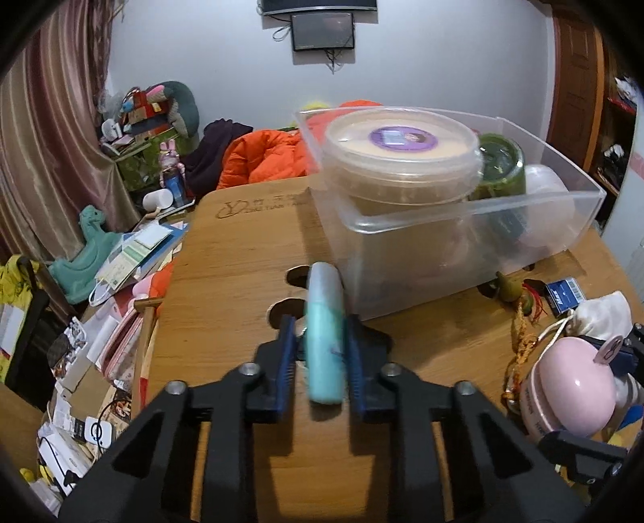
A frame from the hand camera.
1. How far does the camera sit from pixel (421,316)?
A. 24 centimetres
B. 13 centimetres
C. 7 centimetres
B
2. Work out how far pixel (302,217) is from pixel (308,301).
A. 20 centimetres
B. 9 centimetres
B
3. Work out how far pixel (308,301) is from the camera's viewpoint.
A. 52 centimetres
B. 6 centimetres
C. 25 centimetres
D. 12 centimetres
D
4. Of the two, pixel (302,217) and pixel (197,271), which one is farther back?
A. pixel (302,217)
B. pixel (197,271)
A
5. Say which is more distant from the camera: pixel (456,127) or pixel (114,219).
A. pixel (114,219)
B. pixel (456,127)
A
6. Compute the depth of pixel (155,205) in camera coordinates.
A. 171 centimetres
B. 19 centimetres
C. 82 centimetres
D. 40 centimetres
C
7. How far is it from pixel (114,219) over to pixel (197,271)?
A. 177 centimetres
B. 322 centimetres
A
